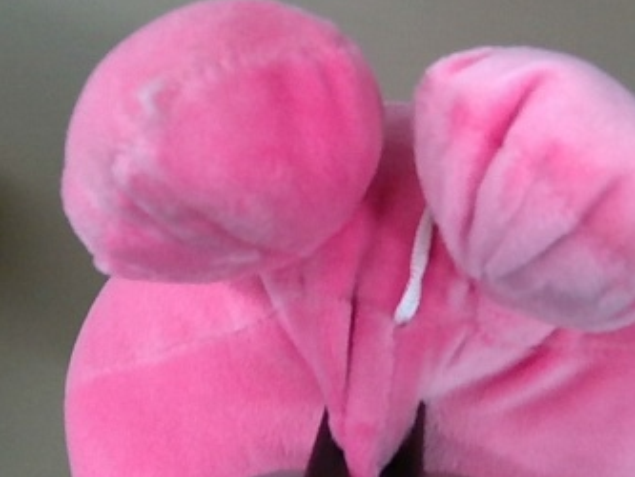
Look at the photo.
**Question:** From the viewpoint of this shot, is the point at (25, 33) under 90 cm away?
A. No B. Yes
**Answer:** B

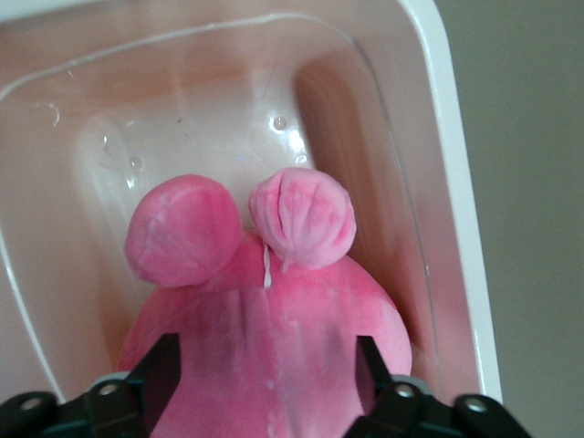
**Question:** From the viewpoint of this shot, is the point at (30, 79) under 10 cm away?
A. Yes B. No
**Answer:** B

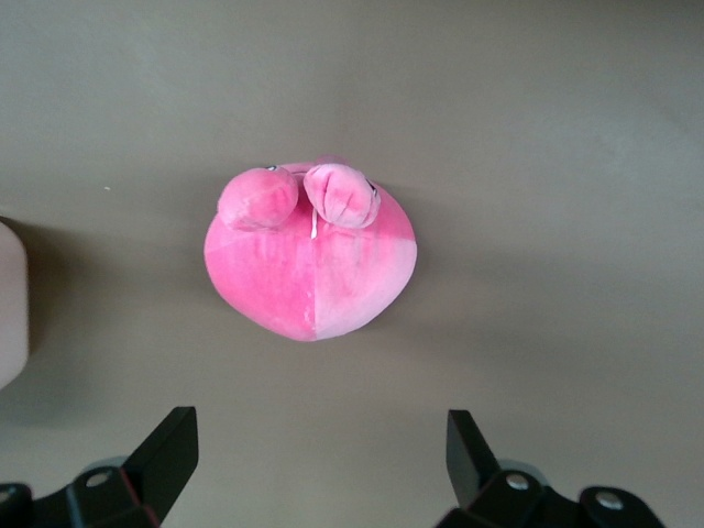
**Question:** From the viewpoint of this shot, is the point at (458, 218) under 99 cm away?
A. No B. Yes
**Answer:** B

